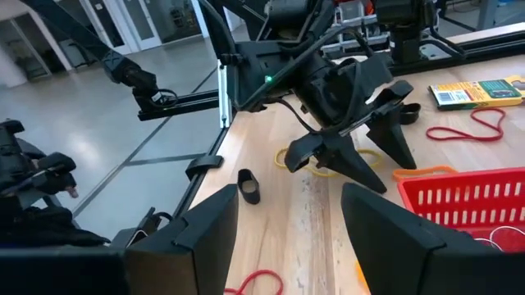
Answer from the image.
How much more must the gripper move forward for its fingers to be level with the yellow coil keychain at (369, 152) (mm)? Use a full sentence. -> Along the tool axis, the yellow coil keychain at (369, 152) sits beyond the tool tip by 240 millimetres.
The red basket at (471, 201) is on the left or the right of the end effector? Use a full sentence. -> With respect to the fingers, the red basket at (471, 201) is located on the right.
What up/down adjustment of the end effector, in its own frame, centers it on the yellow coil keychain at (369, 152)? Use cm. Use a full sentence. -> The up/down offset of the yellow coil keychain at (369, 152) from the tool axis, in the tool frame, is 7.5 centimetres down.
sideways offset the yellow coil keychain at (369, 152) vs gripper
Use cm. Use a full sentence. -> I need to move sideways to line up with the yellow coil keychain at (369, 152), and the move is 13.2 centimetres right.
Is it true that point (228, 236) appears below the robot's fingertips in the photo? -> Yes.
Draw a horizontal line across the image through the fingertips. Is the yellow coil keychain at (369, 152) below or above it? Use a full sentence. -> The yellow coil keychain at (369, 152) appears above the fingertips in the image.
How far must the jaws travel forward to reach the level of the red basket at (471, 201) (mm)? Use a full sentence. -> The fingertips would come level with the red basket at (471, 201) after a forward move of 99 millimetres.
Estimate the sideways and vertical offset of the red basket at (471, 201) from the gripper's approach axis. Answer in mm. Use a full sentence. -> Aligning the claw with the red basket at (471, 201) in the end effector's frame takes 166 millimetres right and 65 millimetres down.
